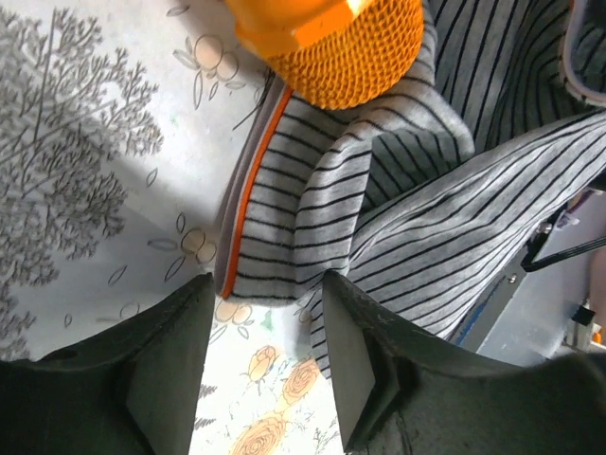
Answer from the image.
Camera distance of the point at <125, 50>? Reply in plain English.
It's roughly 10.3 centimeters from the lens.
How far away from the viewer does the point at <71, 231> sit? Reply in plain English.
About 10.9 centimeters from the camera.
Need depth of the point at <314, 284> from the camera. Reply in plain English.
The point at <314, 284> sits about 15.0 centimeters away.
